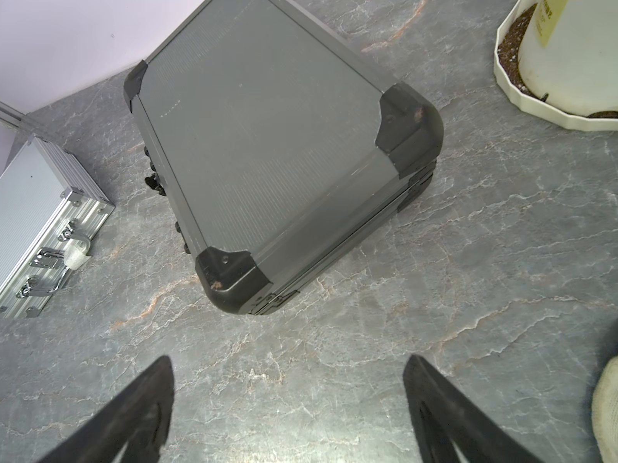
| pixel 4,111 depth (from camera) (meters) | 0.57 |
| 3D dist pixel 469,306 to the dark case located at 264,132 (meters) | 0.22 |
| the silver case located at 23,208 z-depth (meters) | 0.36 |
